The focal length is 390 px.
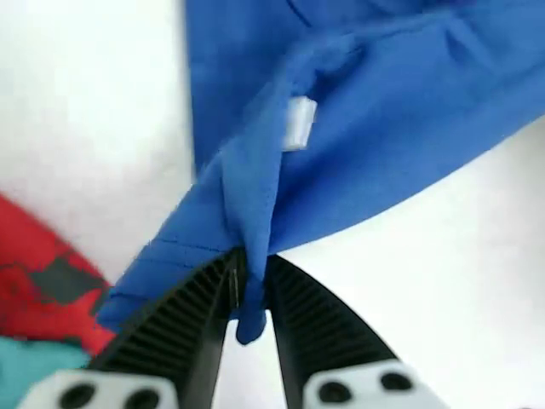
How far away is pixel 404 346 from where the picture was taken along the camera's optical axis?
204 mm

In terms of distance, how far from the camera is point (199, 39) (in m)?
0.158

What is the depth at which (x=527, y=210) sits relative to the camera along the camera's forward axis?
0.569 feet

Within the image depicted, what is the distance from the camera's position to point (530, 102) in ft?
0.495

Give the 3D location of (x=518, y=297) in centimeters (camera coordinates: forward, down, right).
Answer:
(19.1, 4.8, 12.5)

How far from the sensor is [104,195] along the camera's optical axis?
0.185m

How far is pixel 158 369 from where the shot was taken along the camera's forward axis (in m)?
0.080

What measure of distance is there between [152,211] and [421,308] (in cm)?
14.2

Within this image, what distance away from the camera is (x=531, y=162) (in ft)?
0.543

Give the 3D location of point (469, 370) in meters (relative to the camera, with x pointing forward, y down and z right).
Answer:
(0.208, 0.091, 0.110)

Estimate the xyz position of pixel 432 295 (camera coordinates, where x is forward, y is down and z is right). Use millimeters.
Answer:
(192, 47, 83)

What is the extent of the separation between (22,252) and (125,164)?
6.0cm

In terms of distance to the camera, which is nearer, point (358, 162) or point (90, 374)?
point (90, 374)

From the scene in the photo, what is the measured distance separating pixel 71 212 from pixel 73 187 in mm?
13

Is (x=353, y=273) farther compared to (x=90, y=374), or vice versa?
(x=353, y=273)

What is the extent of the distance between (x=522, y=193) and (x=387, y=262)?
0.066 m

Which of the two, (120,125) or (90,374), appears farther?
(120,125)

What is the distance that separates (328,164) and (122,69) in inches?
3.74

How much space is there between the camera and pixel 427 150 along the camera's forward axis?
15.8 cm

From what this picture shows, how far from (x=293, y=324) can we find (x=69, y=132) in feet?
0.450

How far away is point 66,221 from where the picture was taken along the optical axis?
7.50 inches
